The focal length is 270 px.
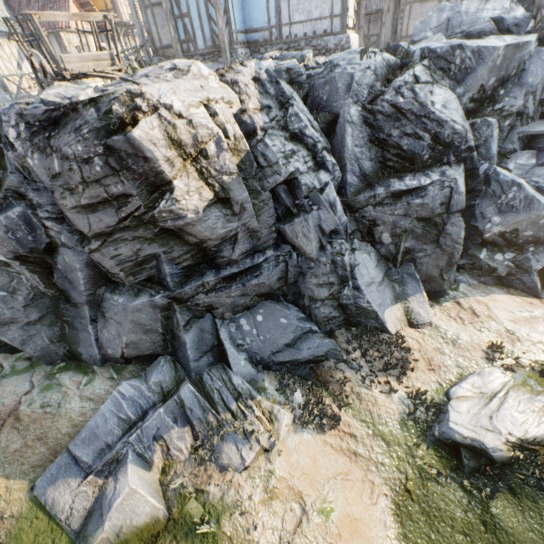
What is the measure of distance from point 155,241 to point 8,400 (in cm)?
619

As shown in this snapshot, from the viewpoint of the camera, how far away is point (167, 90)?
5582mm

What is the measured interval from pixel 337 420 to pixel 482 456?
3.57 m

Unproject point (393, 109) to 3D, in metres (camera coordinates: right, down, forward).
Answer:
(3.88, -5.21, 8.70)

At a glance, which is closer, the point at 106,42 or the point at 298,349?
the point at 298,349

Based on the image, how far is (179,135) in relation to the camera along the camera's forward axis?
582cm

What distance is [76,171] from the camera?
18.5 feet

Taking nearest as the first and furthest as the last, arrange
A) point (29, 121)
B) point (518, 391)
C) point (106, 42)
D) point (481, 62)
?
point (29, 121) < point (518, 391) < point (481, 62) < point (106, 42)

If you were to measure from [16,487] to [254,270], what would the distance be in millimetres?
7737

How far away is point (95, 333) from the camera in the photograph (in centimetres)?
800

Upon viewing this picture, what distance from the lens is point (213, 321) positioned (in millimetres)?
8539

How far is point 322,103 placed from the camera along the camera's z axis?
8.94 m

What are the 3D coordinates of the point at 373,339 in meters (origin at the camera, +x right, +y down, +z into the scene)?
(3.38, 2.25, 9.05)

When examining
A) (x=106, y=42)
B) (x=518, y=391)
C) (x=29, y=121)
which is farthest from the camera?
(x=106, y=42)

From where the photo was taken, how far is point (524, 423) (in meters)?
7.04

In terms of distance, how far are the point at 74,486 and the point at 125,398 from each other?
2.02m

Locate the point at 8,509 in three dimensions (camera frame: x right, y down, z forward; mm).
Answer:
(-5932, 5357, 6133)

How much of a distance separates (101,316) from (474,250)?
13821mm

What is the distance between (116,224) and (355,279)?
22.9 feet

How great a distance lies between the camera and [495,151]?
10781 millimetres

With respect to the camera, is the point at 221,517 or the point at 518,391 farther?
the point at 518,391

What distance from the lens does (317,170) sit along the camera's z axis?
8117mm

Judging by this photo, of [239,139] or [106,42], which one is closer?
[239,139]
